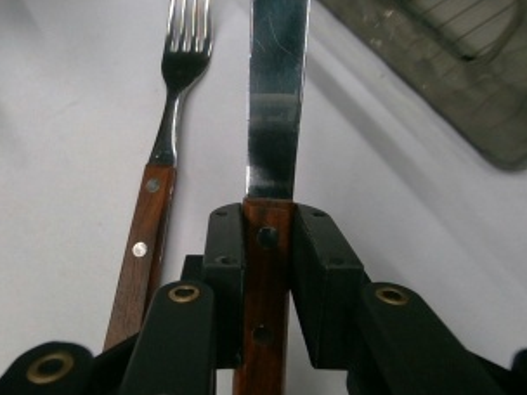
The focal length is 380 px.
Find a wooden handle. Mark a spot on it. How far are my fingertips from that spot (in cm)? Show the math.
Where the fingertips would meet: pixel (258, 228), depth ≈ 11.2 cm
Wooden handle: pixel (137, 284), depth ≈ 14.0 cm
Ahead = object depth - fingertip depth = 14.0 - 11.2 = 2.8 cm
Right of the fingertips ≈ -4.3 cm
Down from the fingertips ≈ 2.3 cm
Straight-line distance = sqrt(ahead^2 + right^2 + down^2) = sqrt(2.8^2 + (-4.3)^2 + 2.3^2) = 5.6 cm
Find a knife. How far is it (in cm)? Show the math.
Pixel: (267, 326)
Opposite edges: (242, 204), (292, 207)
Size in pixels = sqrt((292 - 242)^2 + (207 - 204)^2) = 50 px
Real size ≈ 1.2 cm
Depth = focal length * real size / size in pixels = 380 * 1.2 / 50 = 9.1 cm
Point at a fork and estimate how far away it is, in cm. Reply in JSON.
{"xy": [186, 54], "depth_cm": 18.5}
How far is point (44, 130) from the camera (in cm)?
18.2
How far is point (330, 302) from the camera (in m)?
0.069
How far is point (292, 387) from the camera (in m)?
0.129
